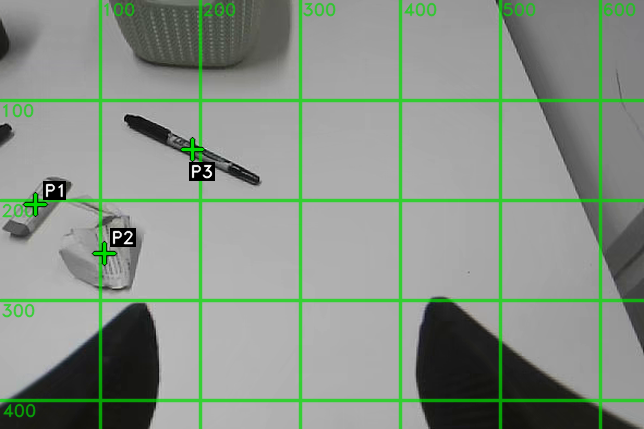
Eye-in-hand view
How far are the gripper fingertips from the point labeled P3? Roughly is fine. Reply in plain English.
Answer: The point labeled P3 lies roughly 36 cm from the fingertips.
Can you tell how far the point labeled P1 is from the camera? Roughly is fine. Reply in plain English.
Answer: The depth of the point labeled P1 is 41 cm.
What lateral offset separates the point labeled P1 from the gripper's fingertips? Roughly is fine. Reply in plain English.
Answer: The side-to-side move that centers the gripper on the point labeled P1 is 19 cm to the left.
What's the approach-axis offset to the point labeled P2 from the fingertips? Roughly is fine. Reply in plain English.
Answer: In the pointing direction, the distance still to close between the jaws and the point labeled P2 is 24 cm.
